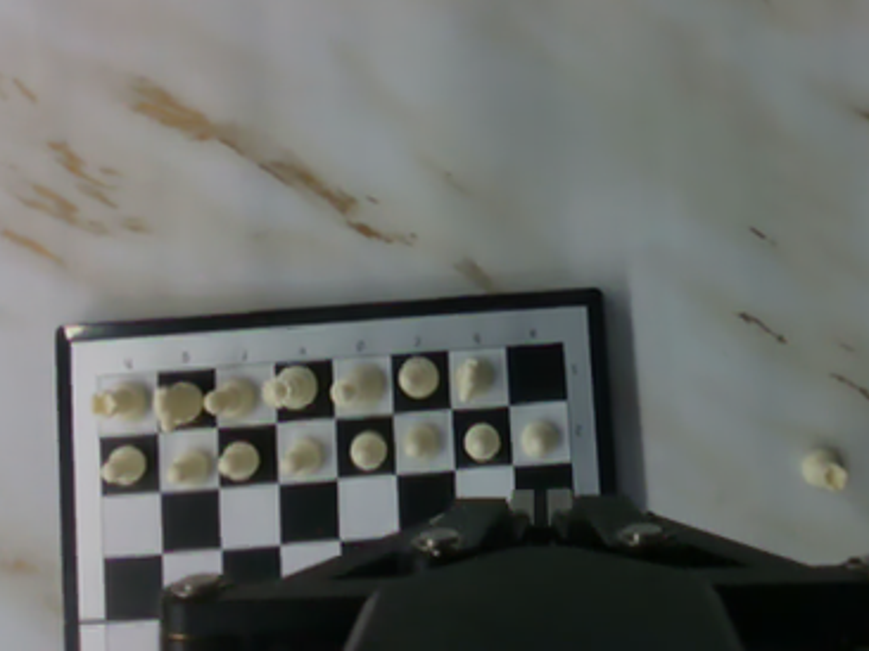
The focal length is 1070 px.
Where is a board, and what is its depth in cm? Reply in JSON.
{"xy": [155, 531], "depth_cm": 41.2}
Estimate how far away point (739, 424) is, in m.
0.430
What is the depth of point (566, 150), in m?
0.439
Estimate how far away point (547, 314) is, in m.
0.419
